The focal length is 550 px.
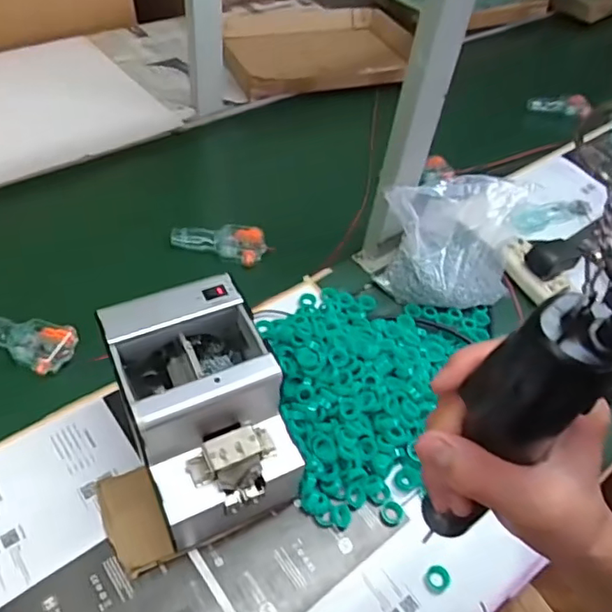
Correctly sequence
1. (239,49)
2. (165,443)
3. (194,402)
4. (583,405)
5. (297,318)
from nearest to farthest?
(583,405)
(194,402)
(165,443)
(297,318)
(239,49)

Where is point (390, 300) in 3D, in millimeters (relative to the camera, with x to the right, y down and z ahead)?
(109, -8, 720)

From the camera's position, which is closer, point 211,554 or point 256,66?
point 211,554

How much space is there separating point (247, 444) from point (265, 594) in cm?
14.3

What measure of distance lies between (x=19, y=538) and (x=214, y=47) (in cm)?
72.9

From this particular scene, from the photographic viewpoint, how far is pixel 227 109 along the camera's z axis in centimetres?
98.5

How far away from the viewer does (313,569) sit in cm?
50.9

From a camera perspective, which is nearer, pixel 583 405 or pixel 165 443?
pixel 583 405

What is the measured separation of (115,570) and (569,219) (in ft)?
2.428

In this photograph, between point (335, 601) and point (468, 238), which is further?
point (468, 238)

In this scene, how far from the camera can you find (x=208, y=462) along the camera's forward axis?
45.1cm

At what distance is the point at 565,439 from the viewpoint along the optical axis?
258 mm

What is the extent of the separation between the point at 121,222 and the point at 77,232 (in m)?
0.063

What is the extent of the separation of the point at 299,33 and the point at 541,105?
1.666ft

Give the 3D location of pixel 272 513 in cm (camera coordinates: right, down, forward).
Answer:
(-3.3, 20.1, 53.6)

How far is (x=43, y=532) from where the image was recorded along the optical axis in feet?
1.643

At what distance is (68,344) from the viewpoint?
62.5 centimetres

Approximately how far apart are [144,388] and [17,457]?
0.143m

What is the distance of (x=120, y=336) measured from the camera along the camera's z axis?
0.469m

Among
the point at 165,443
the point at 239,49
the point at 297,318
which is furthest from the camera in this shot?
the point at 239,49

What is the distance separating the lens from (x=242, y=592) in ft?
1.608

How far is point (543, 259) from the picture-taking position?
73.2cm

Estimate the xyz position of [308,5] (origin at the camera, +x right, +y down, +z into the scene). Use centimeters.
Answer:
(0.6, -70.7, 130.6)
